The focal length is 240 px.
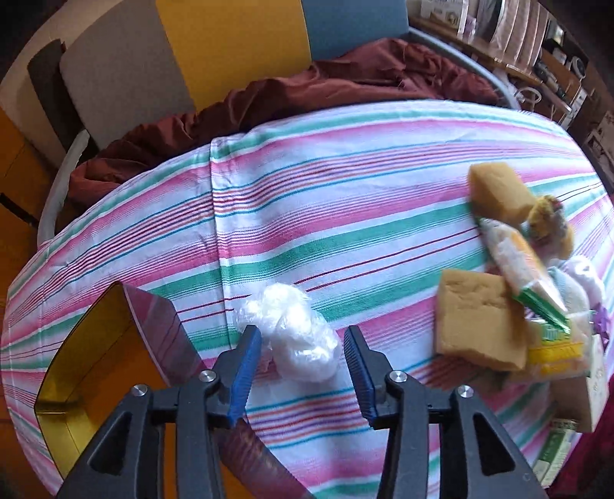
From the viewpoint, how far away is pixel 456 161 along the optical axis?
0.189 m

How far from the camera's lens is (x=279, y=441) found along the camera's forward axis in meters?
0.123

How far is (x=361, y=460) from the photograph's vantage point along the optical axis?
114mm

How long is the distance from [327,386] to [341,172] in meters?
0.167

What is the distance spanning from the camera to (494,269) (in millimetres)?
149

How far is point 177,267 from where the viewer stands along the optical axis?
0.173 metres

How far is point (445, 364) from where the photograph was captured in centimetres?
12.9

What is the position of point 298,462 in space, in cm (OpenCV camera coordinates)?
(-0.2, 13.0, 11.8)

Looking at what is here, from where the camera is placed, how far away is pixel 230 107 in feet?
0.730

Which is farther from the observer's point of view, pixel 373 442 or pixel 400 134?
pixel 400 134

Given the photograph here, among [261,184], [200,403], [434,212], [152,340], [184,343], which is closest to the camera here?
[200,403]

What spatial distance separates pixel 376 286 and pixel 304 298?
0.164 feet

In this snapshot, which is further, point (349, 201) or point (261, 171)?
point (261, 171)

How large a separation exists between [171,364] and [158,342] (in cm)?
1.5

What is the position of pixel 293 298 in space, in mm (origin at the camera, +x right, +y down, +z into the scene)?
(-5, 19, 139)

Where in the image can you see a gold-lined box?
(100, 364)

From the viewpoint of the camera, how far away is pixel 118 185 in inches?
10.33

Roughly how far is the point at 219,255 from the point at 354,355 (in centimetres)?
12.3

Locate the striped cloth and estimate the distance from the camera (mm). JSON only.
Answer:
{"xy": [345, 192], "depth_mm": 182}
